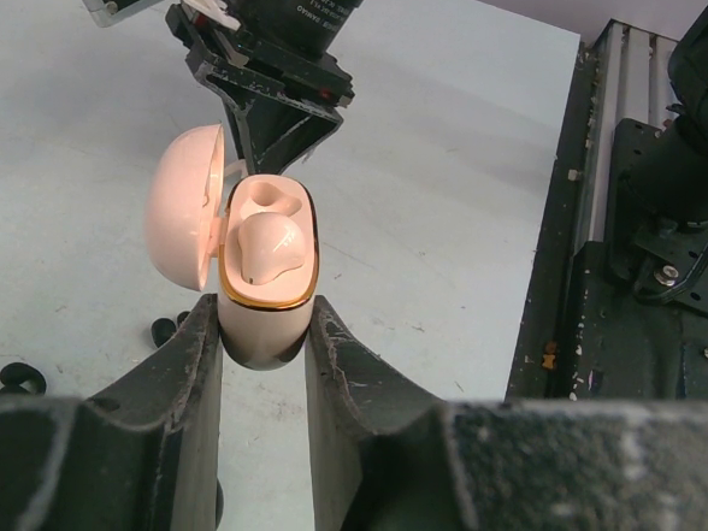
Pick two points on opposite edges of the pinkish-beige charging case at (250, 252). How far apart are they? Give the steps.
True size ~ 4.9 cm
Endpoints: (166, 153), (309, 321)
Size in pixels = sqrt((309 - 166)**2 + (321 - 153)**2) = 221 px
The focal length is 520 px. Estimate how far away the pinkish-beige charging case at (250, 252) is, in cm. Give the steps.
Distance = focal length * true size / size in pixels = 520 * 4.9 / 221 = 11.5 cm
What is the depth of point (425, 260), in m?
0.34
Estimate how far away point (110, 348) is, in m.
0.28
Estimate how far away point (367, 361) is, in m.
0.10
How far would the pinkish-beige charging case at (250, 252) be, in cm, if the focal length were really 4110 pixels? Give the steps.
Distance = focal length * true size / size in pixels = 4110 * 4.9 / 221 = 91.1 cm
